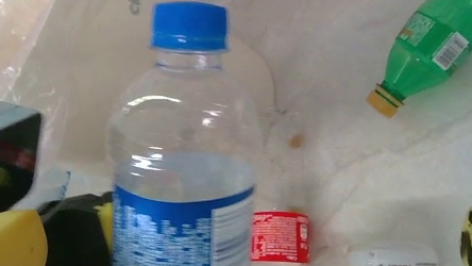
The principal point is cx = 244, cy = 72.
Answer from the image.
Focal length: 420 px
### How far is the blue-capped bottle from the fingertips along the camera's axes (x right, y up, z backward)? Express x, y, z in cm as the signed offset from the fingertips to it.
(-2.4, 1.1, -6.4)

